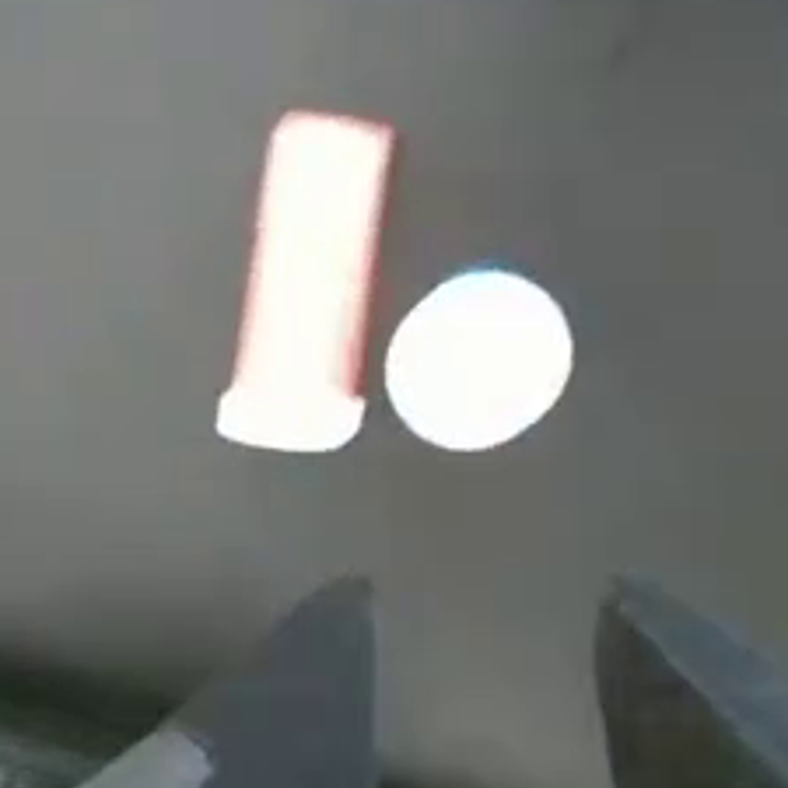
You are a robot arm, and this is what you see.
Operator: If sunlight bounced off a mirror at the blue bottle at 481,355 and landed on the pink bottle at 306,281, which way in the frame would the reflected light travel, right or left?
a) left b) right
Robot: a
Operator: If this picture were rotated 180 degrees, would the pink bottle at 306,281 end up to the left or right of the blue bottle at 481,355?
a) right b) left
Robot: a
